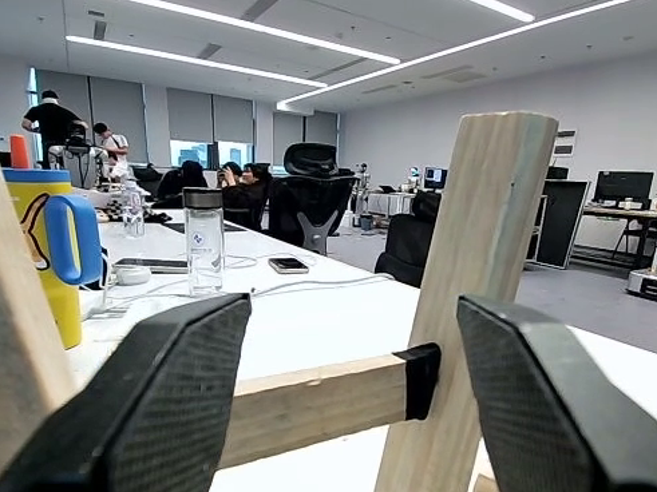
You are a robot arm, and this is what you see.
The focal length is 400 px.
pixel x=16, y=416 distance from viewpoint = 3.5 inches.
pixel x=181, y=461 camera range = 2.6 inches.
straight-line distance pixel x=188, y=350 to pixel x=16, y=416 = 2.0 inches.
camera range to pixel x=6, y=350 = 3.4 inches.
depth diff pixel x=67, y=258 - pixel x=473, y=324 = 14.9 inches.
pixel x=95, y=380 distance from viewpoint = 2.4 inches.
